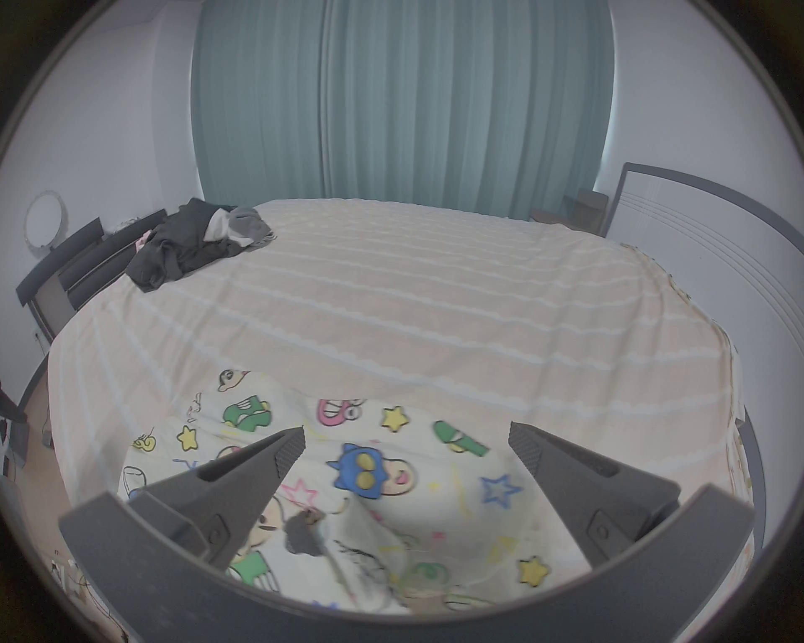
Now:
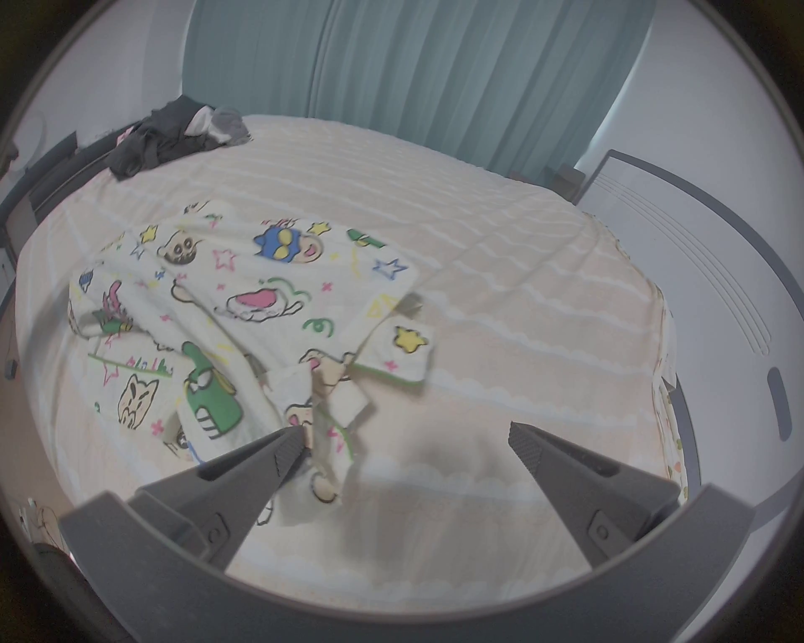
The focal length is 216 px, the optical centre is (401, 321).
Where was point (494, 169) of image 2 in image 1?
[516, 213]
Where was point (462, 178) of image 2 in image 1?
[498, 242]
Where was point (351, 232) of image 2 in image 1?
[436, 425]
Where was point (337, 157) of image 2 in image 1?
[369, 252]
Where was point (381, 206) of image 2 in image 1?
[439, 326]
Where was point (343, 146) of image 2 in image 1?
[370, 233]
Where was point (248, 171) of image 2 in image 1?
[279, 289]
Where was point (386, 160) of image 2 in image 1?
[418, 242]
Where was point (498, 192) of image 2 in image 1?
[539, 251]
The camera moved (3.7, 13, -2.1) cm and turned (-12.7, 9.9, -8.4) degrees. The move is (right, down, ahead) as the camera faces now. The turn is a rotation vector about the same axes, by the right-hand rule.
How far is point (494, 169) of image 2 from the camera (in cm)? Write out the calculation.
Match in image 1: (516, 213)
Lens distortion: too large to triangulate
Depth by eye ≈ 117.9 cm
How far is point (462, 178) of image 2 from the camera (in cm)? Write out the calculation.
Match in image 1: (498, 242)
Lens distortion: too large to triangulate
Depth by eye ≈ 62.6 cm
